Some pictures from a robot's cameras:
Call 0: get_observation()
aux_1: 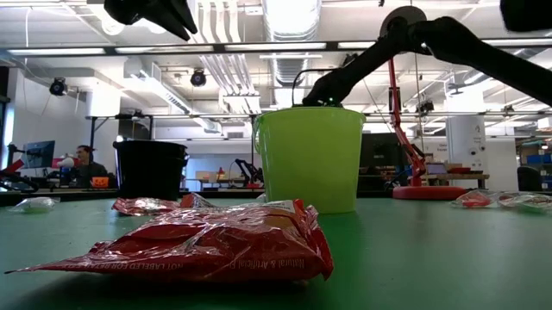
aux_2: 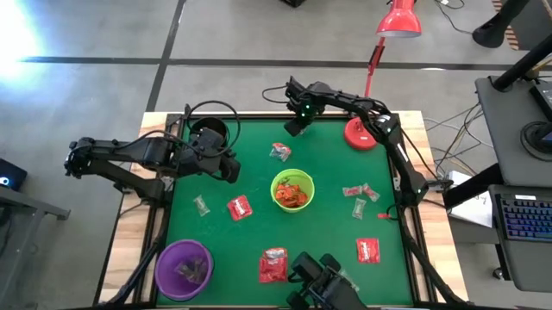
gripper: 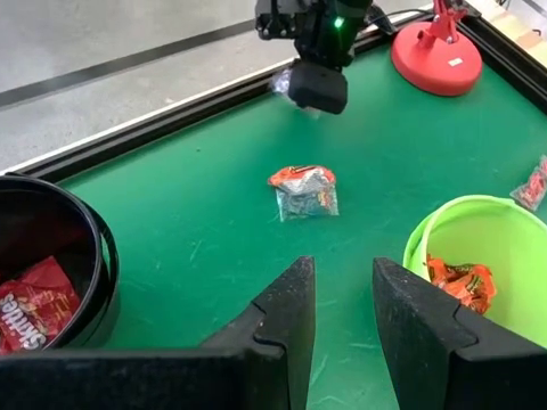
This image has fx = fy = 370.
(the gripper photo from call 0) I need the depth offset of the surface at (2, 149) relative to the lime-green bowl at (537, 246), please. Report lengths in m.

~1.073 metres

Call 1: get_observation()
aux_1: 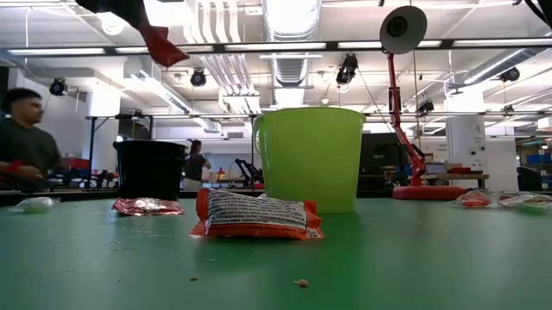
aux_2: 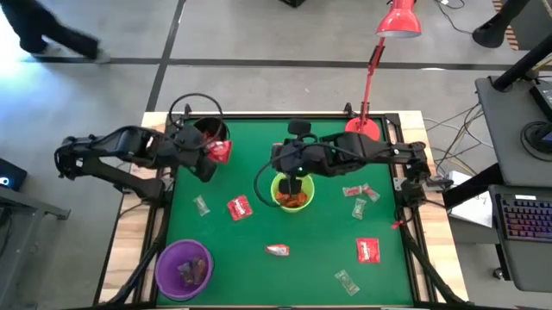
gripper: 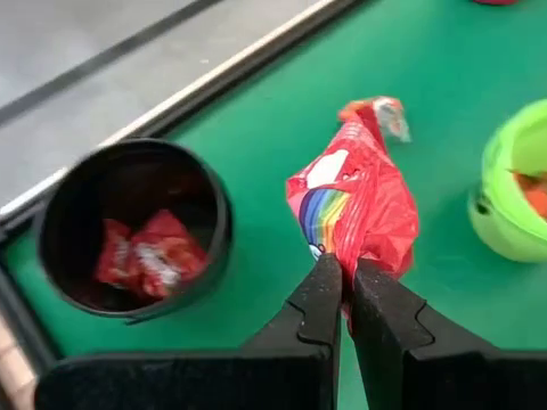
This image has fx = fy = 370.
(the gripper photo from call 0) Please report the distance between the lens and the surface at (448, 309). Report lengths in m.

~0.069 metres

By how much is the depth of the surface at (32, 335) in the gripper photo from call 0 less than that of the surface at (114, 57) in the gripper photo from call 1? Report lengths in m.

1.284 metres

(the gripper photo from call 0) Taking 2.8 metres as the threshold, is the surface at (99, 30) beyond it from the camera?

no

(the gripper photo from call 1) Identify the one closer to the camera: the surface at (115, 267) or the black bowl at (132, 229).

the surface at (115, 267)

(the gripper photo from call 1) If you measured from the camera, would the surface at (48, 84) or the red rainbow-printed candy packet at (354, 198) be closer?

the red rainbow-printed candy packet at (354, 198)

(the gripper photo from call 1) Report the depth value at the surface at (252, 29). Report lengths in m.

~1.619 metres

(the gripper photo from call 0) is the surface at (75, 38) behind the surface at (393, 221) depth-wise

yes

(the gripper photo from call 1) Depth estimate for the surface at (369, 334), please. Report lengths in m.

~0.078 metres

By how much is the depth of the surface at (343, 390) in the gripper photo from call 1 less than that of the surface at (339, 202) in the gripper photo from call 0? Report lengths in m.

0.096 metres

